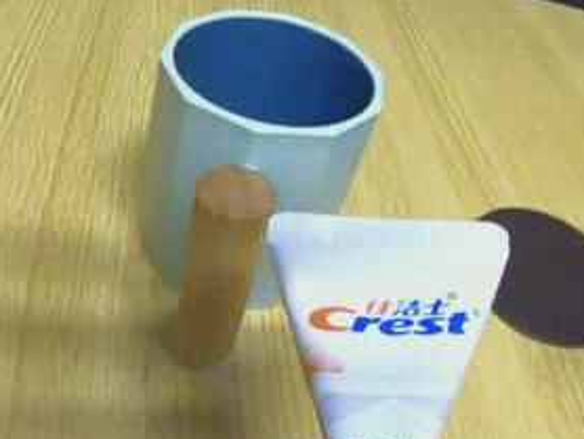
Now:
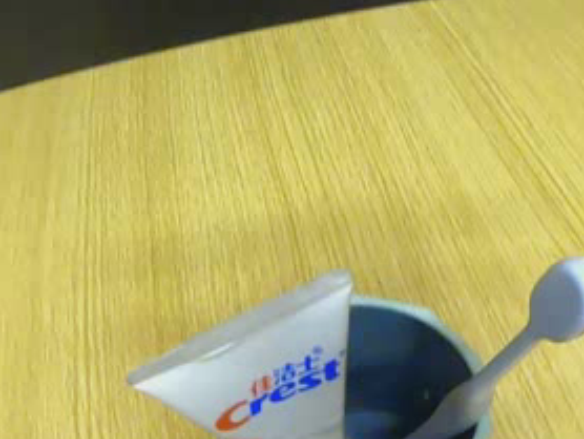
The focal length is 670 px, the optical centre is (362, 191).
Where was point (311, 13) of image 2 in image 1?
out of view
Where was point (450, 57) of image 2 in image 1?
[383, 0]
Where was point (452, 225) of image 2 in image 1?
hidden
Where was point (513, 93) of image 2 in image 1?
[425, 36]
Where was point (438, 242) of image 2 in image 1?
hidden
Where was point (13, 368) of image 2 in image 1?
out of view
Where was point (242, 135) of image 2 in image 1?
out of view
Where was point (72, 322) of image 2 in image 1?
out of view
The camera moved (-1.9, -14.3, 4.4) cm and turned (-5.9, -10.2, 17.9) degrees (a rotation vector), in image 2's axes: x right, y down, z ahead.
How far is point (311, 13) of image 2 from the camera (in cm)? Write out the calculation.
In image 1: out of view, so can't triangulate
Estimated depth: about 49.7 cm
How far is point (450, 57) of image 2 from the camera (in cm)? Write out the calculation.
In image 1: (383, 0)
Lens distortion: too large to triangulate
Estimated depth: about 49.3 cm
